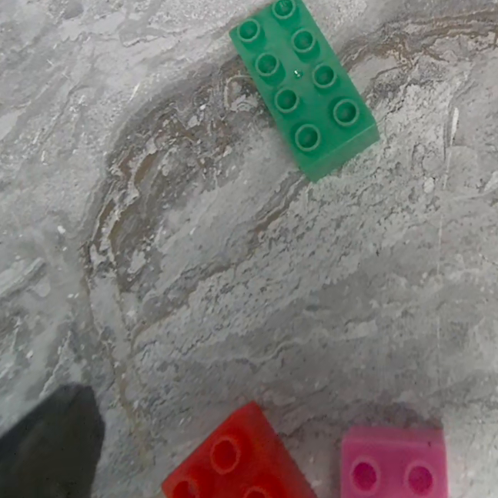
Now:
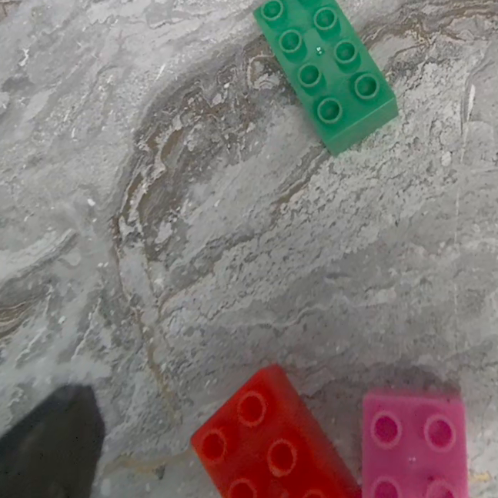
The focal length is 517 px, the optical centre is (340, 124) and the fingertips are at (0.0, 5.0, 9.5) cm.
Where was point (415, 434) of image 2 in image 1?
[395, 482]
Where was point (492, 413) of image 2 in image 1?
[475, 452]
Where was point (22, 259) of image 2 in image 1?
out of view
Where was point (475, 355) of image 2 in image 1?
[458, 392]
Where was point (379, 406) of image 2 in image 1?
[357, 451]
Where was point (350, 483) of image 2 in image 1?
out of view
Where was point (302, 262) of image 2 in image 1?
[279, 293]
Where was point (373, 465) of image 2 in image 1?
out of view
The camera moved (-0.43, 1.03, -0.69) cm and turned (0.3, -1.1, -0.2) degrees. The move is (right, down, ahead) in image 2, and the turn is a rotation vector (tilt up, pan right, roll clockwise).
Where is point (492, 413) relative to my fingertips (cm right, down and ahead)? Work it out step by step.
Same point in image 1: (475, 452)
Lens distortion: small
Without the rotation = (475, 452) rotated by (-0.3, 1.1, 0.2) degrees = (485, 458)
Parallax in y = 458 - 413 = 45 px
Pixels from centre = 458 - 124 = 334 px
Depth = (focal length × move down - pixels from centre × move ahead) / parallax = (517 × 1.03 - 334 × (-0.69)) / 45 = (532.51 - (-230.46)) / 45 = 762.97 / 45 = 17.0 cm
Right of the camera ≈ 5.0 cm
Down from the camera ≈ 8.9 cm
Offset = (right, down, depth) - fingertips = (5.0, 8.9, 17.0) - (0.0, 5.0, 9.5) = (5.0, 3.9, 7.5) cm
Would the fingertips close on that exact spot? no
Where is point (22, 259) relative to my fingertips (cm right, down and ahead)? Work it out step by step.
Same point in image 1: out of view, so can't triangulate
Depth by eye ≈ 22.0 cm
Right of the camera ≈ -13.5 cm
Down from the camera ≈ 5.4 cm
Offset = (right, down, depth) - fingertips = (-13.5, 5.4, 22.0) - (0.0, 5.0, 9.5) = (-13.5, 0.4, 12.5) cm
Would the fingertips close on that exact spot? no
